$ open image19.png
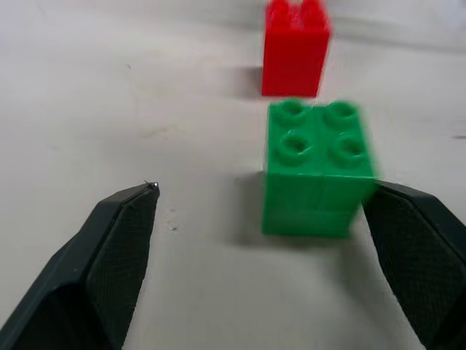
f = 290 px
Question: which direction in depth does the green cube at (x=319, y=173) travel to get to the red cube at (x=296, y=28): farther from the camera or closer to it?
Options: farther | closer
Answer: farther

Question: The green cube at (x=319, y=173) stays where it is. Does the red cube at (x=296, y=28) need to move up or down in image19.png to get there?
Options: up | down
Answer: down

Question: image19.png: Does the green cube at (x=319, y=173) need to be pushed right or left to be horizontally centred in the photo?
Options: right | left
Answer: left

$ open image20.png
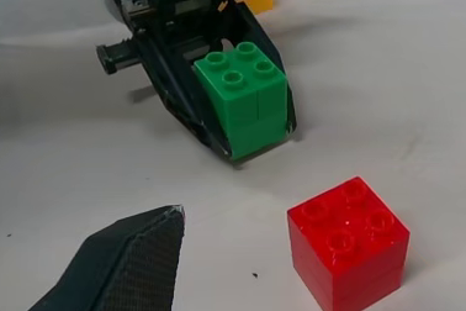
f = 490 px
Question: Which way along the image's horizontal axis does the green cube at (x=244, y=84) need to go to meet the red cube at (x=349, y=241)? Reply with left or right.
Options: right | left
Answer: right

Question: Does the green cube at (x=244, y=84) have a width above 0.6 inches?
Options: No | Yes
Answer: Yes

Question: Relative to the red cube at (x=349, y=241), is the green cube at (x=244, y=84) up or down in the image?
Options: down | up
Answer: up

